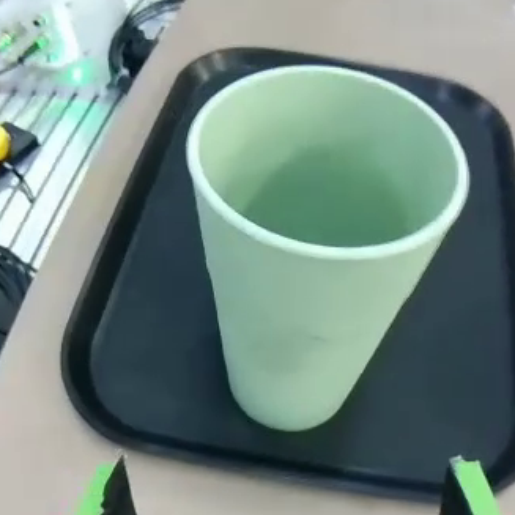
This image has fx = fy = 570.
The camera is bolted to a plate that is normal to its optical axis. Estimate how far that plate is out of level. Around 37°
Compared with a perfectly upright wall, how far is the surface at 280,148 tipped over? Around 0°
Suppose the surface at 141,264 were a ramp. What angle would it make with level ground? Around 1°
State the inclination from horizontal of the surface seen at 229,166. Around 89°
